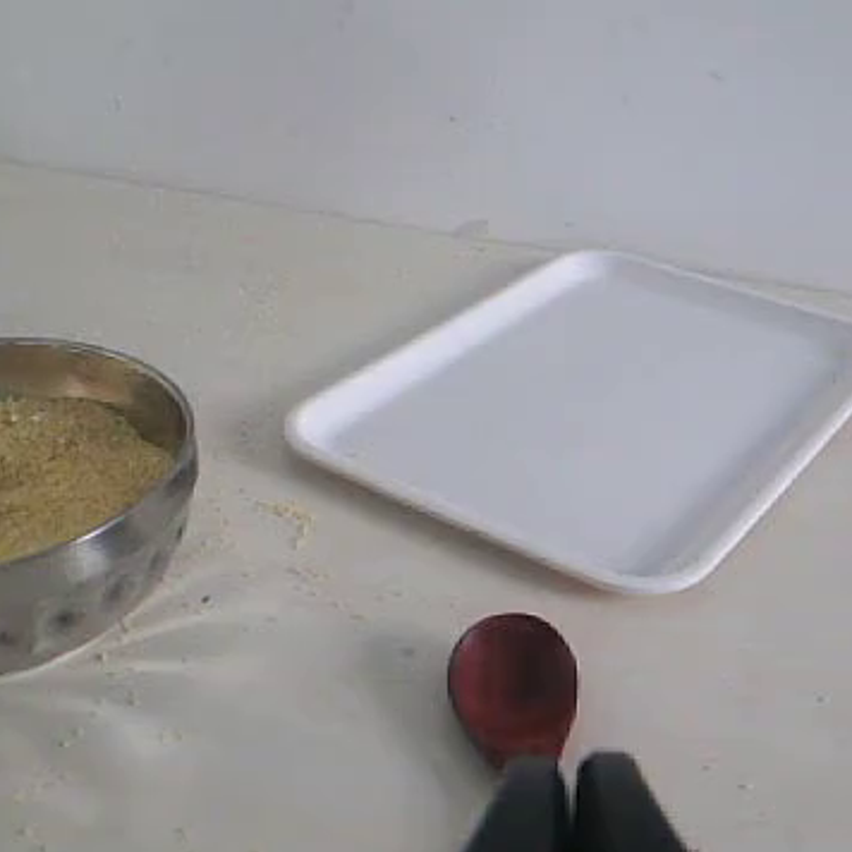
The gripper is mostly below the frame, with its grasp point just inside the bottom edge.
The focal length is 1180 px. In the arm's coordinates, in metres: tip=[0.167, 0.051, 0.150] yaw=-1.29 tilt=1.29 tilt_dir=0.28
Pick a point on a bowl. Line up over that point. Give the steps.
Bowl: at (13, 611)
Where the gripper would land: below the picture
Error right in the picture: about -0.150 m
Error up in the picture: about 0.171 m
Picture right, in the arm's axes = (cos(yaw), sin(yaw)) = (cos(-1.29), sin(-1.29)) = (0.277, -0.961)
Picture up, in the arm's axes = (-sin(yaw), cos(yaw)) = (0.961, 0.277)
Move = error right * picture right + error up * picture up = -0.150 * (0.277, -0.961) + 0.171 * (0.961, 0.277) = (0.123, 0.192) m
Target = tip + move = (0.167, 0.051) + (0.123, 0.192) = (0.290, 0.243) m
Distance to move = sqrt(0.123^2 + 0.192^2) = 0.228 m
Lined up already (within 0.02 m)? 0.228 >= 0.02, so no
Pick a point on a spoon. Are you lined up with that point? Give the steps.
Spoon: at (513, 690)
Where the gripper would land: below the picture
Error right in the picture: about -0.013 m
Error up in the picture: about 0.189 m
Picture right, in the arm's axes = (cos(yaw), sin(yaw)) = (cos(-1.29), sin(-1.29)) = (0.277, -0.961)
Picture up, in the arm's axes = (-sin(yaw), cos(yaw)) = (0.961, 0.277)
Move = error right * picture right + error up * picture up = -0.013 * (0.277, -0.961) + 0.189 * (0.961, 0.277) = (0.178, 0.065) m
Target = tip + move = (0.167, 0.051) + (0.178, 0.065) = (0.345, 0.116) m
Distance to move = sqrt(0.178^2 + 0.065^2) = 0.189 m
Lined up (within 0.02 m)? 0.189 >= 0.02, so no
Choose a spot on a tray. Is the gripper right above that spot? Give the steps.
Tray: at (597, 410)
Where the gripper would land: below the picture
Error right in the picture: about 0.017 m
Error up in the picture: about 0.386 m
Picture right, in the arm's axes = (cos(yaw), sin(yaw)) = (cos(-1.29), sin(-1.29)) = (0.277, -0.961)
Picture up, in the arm's axes = (-sin(yaw), cos(yaw)) = (0.961, 0.277)
Move = error right * picture right + error up * picture up = 0.017 * (0.277, -0.961) + 0.386 * (0.961, 0.277) = (0.376, 0.091) m
Target = tip + move = (0.167, 0.051) + (0.376, 0.091) = (0.543, 0.142) m
Distance to move = sqrt(0.376^2 + 0.091^2) = 0.387 m
Lined up (within 0.02 m)? 0.387 >= 0.02, so no
